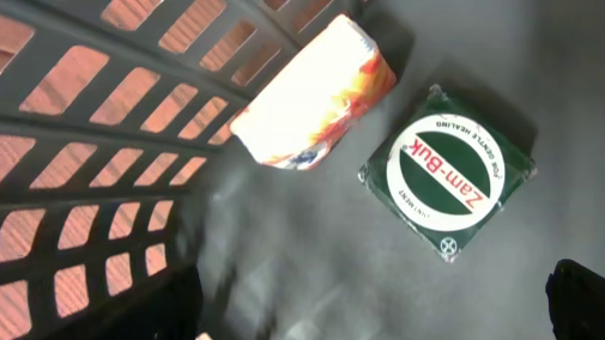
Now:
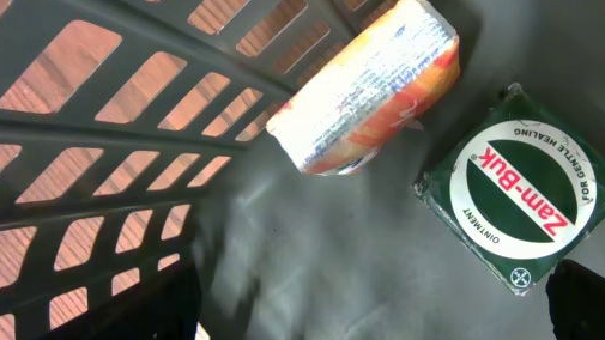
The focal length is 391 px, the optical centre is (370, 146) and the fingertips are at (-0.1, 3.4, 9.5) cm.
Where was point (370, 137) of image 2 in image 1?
[314, 132]
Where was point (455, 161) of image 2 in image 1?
[390, 150]
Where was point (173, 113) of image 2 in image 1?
[152, 117]
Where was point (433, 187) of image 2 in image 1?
[372, 173]
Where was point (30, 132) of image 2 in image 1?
[42, 129]
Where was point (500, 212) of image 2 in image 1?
[428, 192]
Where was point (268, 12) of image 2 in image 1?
[224, 35]
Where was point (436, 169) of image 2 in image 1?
[374, 158]
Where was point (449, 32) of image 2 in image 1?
[370, 45]
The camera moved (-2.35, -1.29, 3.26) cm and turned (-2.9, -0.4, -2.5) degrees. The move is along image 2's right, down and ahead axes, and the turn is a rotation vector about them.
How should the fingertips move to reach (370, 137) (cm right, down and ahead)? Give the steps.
In image 1: (314, 132)
Lens distortion: small
Corrected for the turn = (314, 132) rotated by (2.9, 0.4, 2.5) degrees = (318, 110)
Shift in x = 318 - 370 = -52 px
Pixels from centre = 318 - 370 = -52 px
Depth = (focal length * move right - pixels from centre * move ahead) / shift = (391 * (-2.35) - (-52) * 3.26) / (-52) = (-918.85 - (-169.52)) / (-52) = -749.33 / (-52) = 14.4 cm
Right of the camera = (x - centre x) * depth / focal length = (370 - 370) * 14.4 / 391 = 0.0 cm
Down from the camera = (y - centre y) * depth / focal length = (137 - 146) * 14.4 / 391 = -0.3 cm
Offset = (right, down, depth) - fingertips = (0.0, -0.3, 14.4) - (-0.1, 3.4, 9.5) = (0.1, -3.7, 4.9) cm
Between the fingers? no
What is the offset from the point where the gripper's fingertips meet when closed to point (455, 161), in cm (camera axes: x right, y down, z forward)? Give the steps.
In image 1: (390, 150)
Lens distortion: small
Corrected for the turn = (390, 150) rotated by (2.9, 0.4, 2.5) degrees = (393, 131)
Shift in x = 393 - 455 = -62 px
Pixels from centre = 393 - 370 = 23 px
Depth = (focal length * move right - pixels from centre * move ahead) / shift = (391 * (-2.35) - 23 * 3.26) / (-62) = (-918.85 - 74.98) / (-62) = -993.83 / (-62) = 16.0 cm
Right of the camera = (x - centre x) * depth / focal length = (455 - 370) * 16.0 / 391 = 3.5 cm
Down from the camera = (y - centre y) * depth / focal length = (161 - 146) * 16.0 / 391 = 0.6 cm
Offset = (right, down, depth) - fingertips = (3.5, 0.6, 16.0) - (-0.1, 3.4, 9.5) = (3.6, -2.8, 6.5) cm
Between the fingers? no
